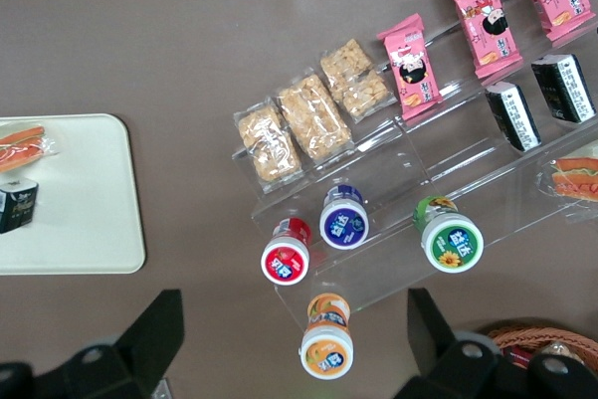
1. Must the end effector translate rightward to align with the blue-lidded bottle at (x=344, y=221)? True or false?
true
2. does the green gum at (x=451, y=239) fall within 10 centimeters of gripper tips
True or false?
false
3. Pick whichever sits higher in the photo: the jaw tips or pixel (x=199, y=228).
pixel (x=199, y=228)
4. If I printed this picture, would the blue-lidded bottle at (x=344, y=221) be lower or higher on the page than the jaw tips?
higher
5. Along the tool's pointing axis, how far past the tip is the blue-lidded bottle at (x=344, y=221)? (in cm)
about 26.9 centimeters
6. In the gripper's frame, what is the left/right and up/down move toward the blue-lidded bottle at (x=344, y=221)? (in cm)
right: 3.3 centimeters; down: 4.9 centimeters
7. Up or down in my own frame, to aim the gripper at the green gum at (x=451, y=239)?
down
